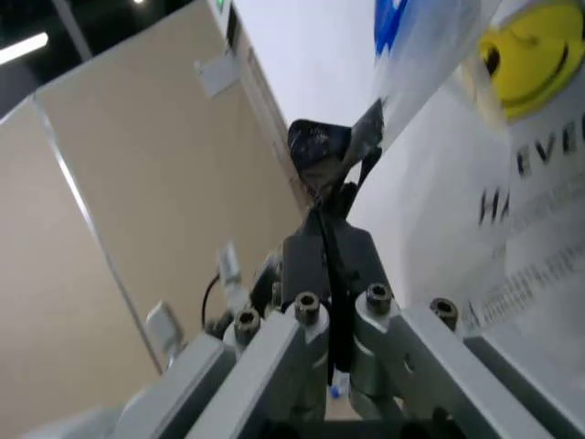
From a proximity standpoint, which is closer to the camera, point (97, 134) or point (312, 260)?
point (312, 260)

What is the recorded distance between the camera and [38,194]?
1.997 m

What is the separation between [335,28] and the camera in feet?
2.145

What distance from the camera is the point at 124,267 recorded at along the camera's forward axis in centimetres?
208.0

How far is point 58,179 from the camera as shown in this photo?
2.018 meters

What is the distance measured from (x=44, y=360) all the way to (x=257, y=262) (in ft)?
5.042

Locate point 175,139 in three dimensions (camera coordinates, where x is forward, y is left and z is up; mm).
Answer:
(2158, 828, 457)

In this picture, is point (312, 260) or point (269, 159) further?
point (269, 159)

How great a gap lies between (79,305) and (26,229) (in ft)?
1.687

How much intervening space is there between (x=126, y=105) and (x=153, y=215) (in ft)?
1.990

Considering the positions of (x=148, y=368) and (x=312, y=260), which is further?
(x=148, y=368)

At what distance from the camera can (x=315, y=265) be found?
112 mm

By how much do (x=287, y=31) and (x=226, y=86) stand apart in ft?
5.195

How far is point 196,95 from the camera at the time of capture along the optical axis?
219.8 cm

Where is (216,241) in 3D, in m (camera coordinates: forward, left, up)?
(2.213, 0.547, -0.104)

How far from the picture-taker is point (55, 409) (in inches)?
80.23

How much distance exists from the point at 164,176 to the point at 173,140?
8.30 inches

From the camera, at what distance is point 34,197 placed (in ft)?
6.537

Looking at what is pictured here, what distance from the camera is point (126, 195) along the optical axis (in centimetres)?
208.1

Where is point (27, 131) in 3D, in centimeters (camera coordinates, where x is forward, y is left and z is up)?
(198.2, 176.7, 46.6)

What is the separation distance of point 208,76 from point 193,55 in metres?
0.157
